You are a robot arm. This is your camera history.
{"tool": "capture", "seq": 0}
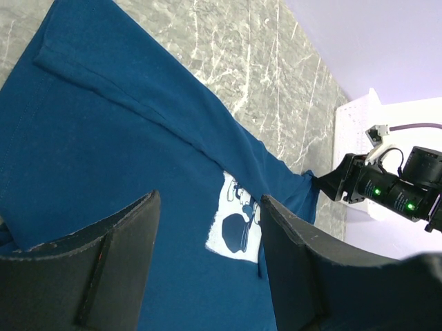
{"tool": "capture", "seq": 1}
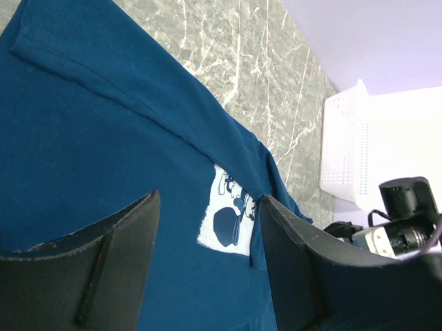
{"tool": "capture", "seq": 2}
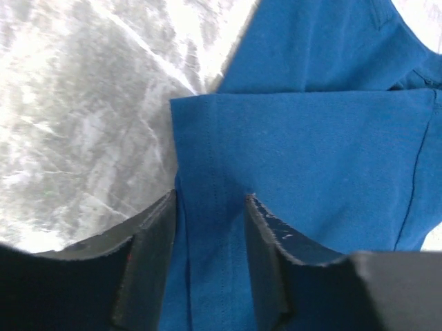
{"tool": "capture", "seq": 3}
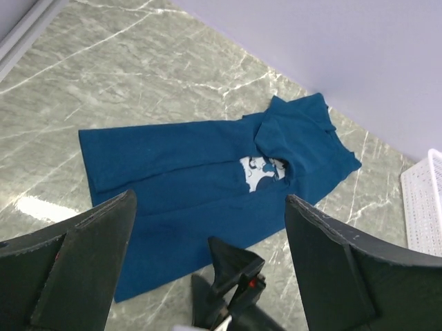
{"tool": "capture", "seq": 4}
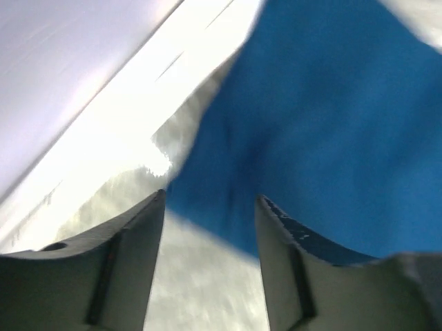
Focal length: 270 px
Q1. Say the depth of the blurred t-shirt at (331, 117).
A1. 20.2 centimeters.

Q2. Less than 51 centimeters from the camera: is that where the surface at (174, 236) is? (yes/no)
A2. Yes.

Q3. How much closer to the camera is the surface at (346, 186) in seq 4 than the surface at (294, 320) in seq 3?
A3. 25.1 centimeters.

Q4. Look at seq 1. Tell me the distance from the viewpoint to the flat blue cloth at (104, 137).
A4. 25.4 centimeters.

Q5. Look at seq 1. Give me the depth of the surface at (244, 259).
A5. 44.6 centimeters.

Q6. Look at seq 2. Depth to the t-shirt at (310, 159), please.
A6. 17.0 centimeters.

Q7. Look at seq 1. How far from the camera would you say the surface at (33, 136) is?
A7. 20.7 centimeters.

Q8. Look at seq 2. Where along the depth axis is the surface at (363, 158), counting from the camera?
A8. 18.7 centimeters.

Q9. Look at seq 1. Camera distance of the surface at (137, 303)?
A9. 11.4 centimeters.

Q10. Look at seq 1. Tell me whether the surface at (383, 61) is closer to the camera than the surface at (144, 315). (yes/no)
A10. No.

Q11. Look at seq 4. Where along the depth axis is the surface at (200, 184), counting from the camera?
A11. 22.0 centimeters.

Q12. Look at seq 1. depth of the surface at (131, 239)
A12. 10.4 centimeters.

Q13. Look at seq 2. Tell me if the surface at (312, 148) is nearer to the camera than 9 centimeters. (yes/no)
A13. No.

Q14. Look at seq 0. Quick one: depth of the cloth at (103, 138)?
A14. 25.5 centimeters.

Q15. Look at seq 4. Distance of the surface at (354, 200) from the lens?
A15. 22.2 centimeters.

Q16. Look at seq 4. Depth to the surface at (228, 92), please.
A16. 19.6 centimeters.

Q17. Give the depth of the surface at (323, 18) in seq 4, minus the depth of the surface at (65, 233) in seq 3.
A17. 9.3 centimeters.

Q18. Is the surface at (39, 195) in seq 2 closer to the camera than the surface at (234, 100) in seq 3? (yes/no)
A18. Yes.

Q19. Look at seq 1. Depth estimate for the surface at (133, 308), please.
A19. 10.7 centimeters.

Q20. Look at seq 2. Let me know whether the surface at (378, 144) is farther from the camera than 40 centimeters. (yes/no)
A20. No.

